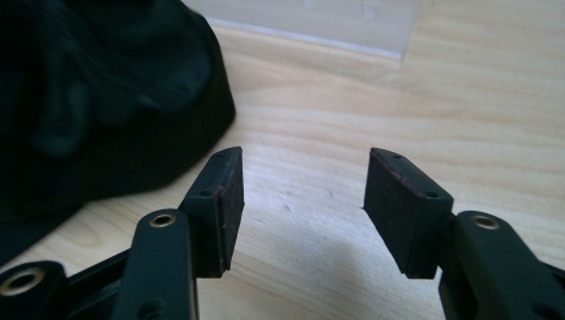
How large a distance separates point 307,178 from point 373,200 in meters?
0.049

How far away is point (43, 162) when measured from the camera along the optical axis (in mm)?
108

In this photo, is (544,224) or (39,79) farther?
(544,224)

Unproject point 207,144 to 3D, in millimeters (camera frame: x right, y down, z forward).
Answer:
(-38, -8, 147)

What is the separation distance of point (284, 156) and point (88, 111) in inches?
3.39

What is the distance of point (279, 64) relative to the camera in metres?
0.191

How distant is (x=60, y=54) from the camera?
100mm

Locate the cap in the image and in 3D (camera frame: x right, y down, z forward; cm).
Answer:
(100, 94), at (-6.6, -2.4, 10.4)

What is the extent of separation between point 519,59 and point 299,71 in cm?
14.1

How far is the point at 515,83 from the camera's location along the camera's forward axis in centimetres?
17.3

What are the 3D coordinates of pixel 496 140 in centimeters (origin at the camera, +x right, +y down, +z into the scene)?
(11.2, -1.0, 15.0)

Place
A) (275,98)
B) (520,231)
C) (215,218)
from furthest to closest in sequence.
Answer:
(275,98) → (520,231) → (215,218)

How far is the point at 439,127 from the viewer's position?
6.16 inches

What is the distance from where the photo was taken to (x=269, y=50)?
7.89 inches

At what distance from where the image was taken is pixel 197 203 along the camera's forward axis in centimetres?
7.0

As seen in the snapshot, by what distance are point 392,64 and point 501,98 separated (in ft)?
0.212

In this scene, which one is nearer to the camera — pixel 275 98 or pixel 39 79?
pixel 39 79

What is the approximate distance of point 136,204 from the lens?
5.46 inches
